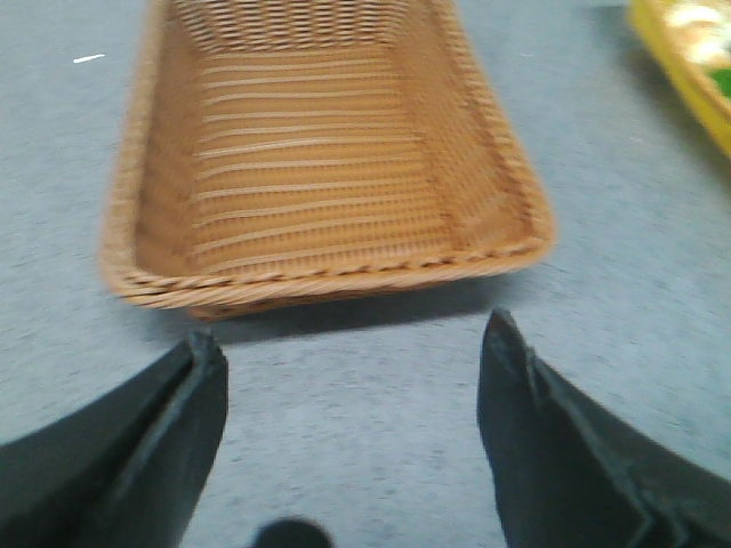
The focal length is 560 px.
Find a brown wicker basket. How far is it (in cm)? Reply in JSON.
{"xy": [321, 151], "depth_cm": 42.1}
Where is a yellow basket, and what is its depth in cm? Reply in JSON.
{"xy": [697, 88], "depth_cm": 44.0}
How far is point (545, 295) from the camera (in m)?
0.362
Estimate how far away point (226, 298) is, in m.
0.267
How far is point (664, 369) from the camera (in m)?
0.332
